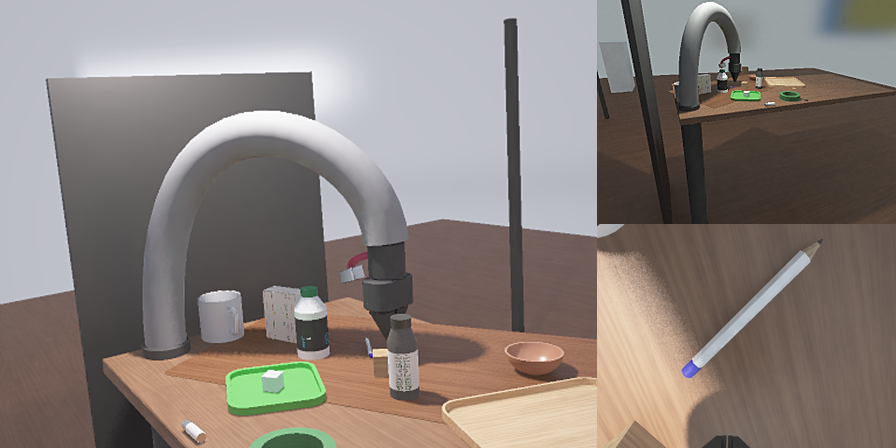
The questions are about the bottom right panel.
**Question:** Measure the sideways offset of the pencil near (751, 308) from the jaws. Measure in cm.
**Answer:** 1.2cm right

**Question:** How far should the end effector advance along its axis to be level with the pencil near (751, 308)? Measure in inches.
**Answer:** about 0.9in

